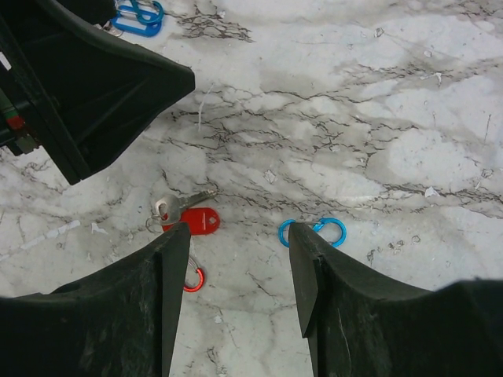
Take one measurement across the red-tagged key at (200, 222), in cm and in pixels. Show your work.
True size ≈ 2.1 cm
Endpoints: (199, 208), (201, 234)
Size in the image = √((201 - 199)² + (234 - 208)²) = 26 px
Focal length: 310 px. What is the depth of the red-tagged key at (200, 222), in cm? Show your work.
Depth = focal length × true size / size in the image = 310 × 2.1 / 26 = 25.0 cm
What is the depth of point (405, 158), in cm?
23.8
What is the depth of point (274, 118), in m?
0.254
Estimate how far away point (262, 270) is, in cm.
24.8
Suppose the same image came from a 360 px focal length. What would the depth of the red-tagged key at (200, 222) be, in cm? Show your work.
Depth = focal length × true size / size in the image = 360 × 2.1 / 26 = 29.1 cm
